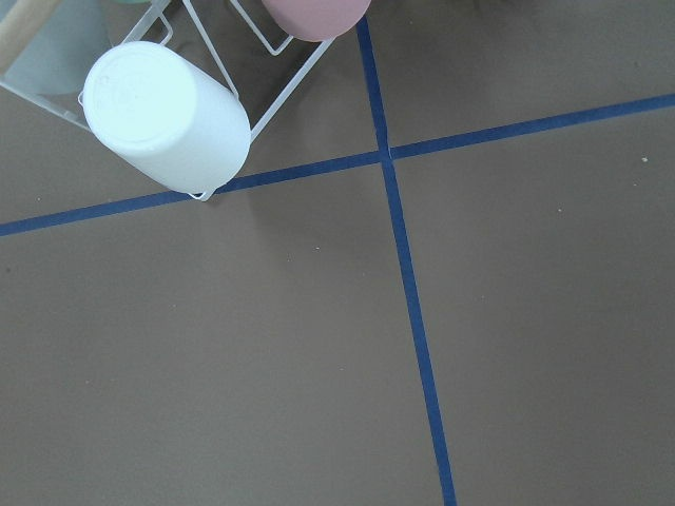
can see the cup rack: true
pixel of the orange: no orange visible
